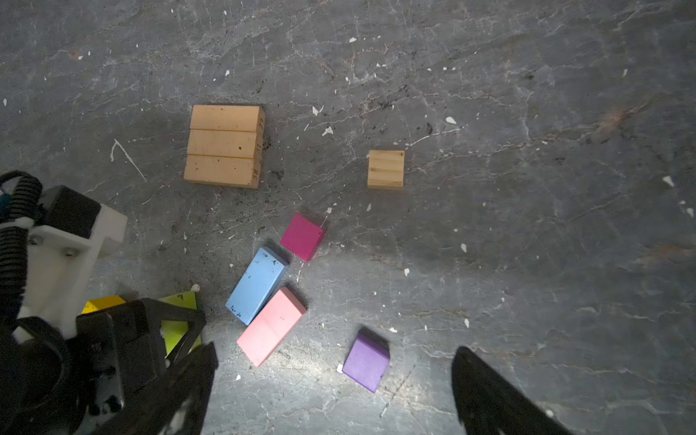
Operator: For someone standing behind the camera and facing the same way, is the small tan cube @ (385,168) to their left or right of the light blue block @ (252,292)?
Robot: right
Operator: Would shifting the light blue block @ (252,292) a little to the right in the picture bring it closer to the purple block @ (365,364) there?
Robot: yes
